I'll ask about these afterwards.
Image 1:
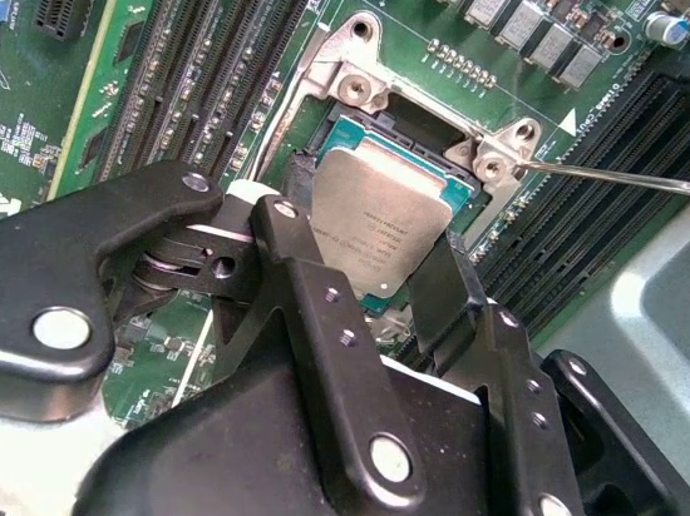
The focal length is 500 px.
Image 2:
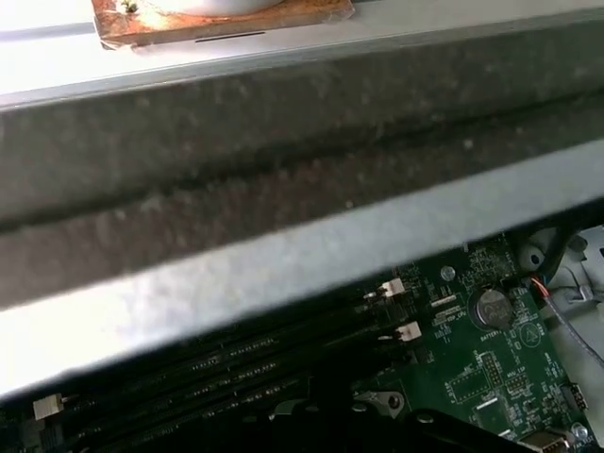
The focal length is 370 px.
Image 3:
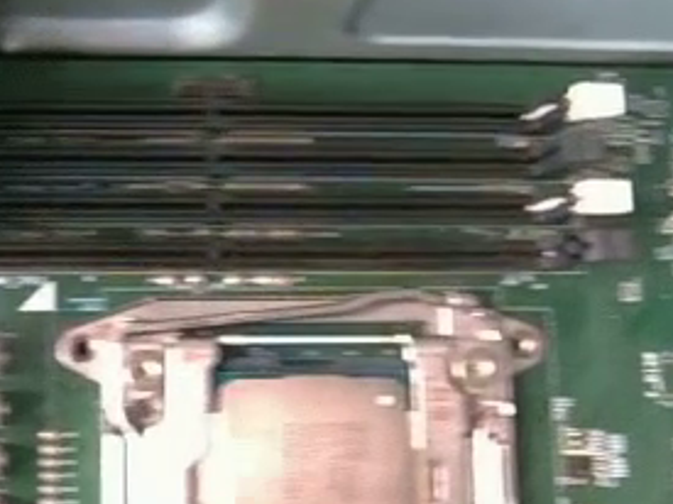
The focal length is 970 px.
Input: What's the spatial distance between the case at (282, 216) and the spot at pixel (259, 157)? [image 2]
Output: 0.5 centimetres
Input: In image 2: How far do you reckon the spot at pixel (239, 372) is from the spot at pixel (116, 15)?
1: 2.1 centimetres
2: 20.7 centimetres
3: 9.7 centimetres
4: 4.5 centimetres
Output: 2
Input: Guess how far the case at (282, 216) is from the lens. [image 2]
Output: 2.9 centimetres
